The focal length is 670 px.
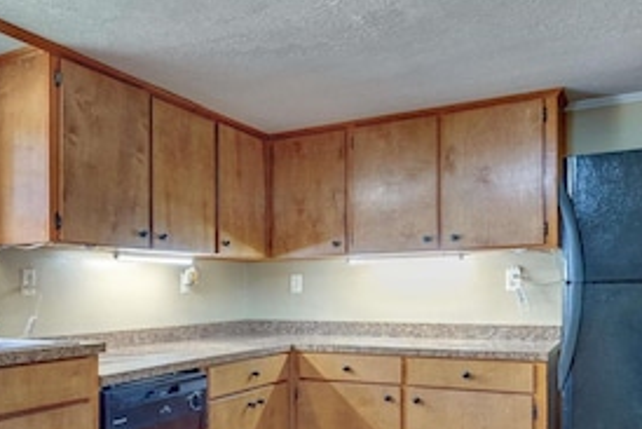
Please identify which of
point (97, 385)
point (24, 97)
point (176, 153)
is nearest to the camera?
point (97, 385)

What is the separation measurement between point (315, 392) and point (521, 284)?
1.23 meters

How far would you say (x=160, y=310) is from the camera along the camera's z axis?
3.54m

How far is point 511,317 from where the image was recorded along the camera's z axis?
3809 millimetres

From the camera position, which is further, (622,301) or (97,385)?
(622,301)

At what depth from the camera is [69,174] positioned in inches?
101

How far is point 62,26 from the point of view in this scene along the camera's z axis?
240 centimetres

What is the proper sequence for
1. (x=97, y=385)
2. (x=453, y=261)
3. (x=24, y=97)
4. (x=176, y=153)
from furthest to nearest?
(x=453, y=261) → (x=176, y=153) → (x=24, y=97) → (x=97, y=385)

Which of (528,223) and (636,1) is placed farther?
(528,223)

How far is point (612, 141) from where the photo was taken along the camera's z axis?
12.3ft

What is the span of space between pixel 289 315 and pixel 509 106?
69.3 inches

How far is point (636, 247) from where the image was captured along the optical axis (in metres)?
2.96

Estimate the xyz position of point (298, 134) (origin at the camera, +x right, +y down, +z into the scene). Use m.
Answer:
(-0.16, -0.45, 4.09)

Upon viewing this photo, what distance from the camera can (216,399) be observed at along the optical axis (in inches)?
112

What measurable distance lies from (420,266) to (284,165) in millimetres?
987

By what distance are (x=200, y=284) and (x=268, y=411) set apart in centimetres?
97

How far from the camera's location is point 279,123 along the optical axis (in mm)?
3919

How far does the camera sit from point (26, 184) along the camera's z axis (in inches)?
98.9

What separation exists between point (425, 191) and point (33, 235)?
6.72ft

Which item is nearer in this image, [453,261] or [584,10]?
[584,10]

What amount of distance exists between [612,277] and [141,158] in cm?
204

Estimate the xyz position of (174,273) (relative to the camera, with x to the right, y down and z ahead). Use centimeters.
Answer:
(-84, 33, 369)

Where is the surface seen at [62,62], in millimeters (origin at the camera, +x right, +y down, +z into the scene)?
(-1030, -601, 2594)
